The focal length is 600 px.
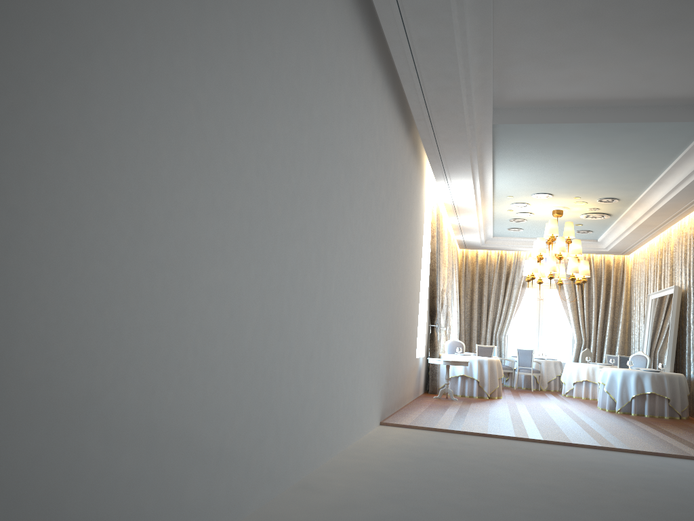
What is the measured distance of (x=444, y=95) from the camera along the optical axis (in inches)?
288

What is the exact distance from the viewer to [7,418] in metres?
1.79

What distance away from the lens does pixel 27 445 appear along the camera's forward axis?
1869 millimetres

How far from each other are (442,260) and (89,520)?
12.0m

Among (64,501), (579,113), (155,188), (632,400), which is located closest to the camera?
(64,501)

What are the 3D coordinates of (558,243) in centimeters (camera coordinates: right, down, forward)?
(463, -38, 1319)

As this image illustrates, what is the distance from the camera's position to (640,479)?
5.61 meters

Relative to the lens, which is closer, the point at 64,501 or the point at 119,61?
the point at 64,501

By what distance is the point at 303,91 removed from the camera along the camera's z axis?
428cm

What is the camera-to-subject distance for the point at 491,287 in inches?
734

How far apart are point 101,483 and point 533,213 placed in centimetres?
1347

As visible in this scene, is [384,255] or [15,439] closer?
[15,439]

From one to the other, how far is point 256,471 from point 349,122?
326 centimetres

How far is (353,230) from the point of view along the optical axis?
19.5 feet

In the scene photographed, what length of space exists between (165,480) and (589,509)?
10.5ft

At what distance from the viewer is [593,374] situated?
47.4ft

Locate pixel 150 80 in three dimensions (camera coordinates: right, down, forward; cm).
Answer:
(-80, -73, 243)

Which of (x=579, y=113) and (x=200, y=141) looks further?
(x=579, y=113)

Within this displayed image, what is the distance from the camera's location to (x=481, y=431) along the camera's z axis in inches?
301

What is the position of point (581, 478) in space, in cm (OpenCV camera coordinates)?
(213, 197, 544)

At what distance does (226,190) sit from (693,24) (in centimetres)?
566

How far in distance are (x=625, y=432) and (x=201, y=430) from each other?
299 inches

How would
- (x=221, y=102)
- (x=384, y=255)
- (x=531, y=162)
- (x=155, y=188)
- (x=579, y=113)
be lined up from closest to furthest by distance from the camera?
(x=155, y=188) → (x=221, y=102) → (x=384, y=255) → (x=579, y=113) → (x=531, y=162)
